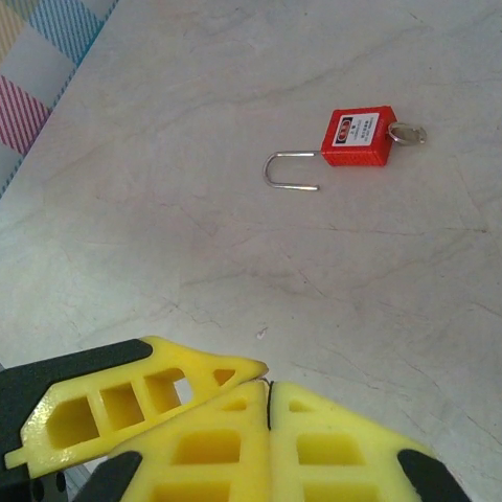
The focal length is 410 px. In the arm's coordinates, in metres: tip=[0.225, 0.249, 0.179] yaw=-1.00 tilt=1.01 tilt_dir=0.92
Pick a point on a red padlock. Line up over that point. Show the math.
Red padlock: pixel (358, 138)
Where the gripper would land: (415, 435)
Gap right in the image ≈ -0.002 m
Gap up in the image ≈ 0.193 m
Image right, in the arm's axes = (cos(yaw), sin(yaw)) = (cos(-1.00), sin(-1.00)) = (0.540, -0.841)
Image up, in the arm's axes = (-sin(yaw), cos(yaw)) = (0.841, 0.540)
Move = gap right × image right + gap up × image up = -0.002 × (0.540, -0.841) + 0.193 × (0.841, 0.540) = (0.161, 0.106) m
New position = tip + move = (0.225, 0.249) + (0.161, 0.106) = (0.386, 0.355) m
Length of the move = √(0.161² + 0.106²) = 0.193 m
Lined up already (within 0.02 m)? 0.193 ≥ 0.02, so no
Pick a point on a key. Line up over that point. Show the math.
Key: pixel (410, 134)
Where the gripper would land: (415, 435)
Gap right in the image ≈ 0.031 m
Gap up in the image ≈ 0.189 m
Image right, in the arm's axes = (cos(yaw), sin(yaw)) = (cos(-1.00), sin(-1.00)) = (0.540, -0.841)
Image up, in the arm's axes = (-sin(yaw), cos(yaw)) = (0.841, 0.540)
Move = gap right × image right + gap up × image up = 0.031 × (0.540, -0.841) + 0.189 × (0.841, 0.540) = (0.176, 0.076) m
New position = tip + move = (0.225, 0.249) + (0.176, 0.076) = (0.401, 0.325) m
Length of the move = √(0.176² + 0.076²) = 0.192 m
Lined up already (within 0.02 m)? 0.192 ≥ 0.02, so no
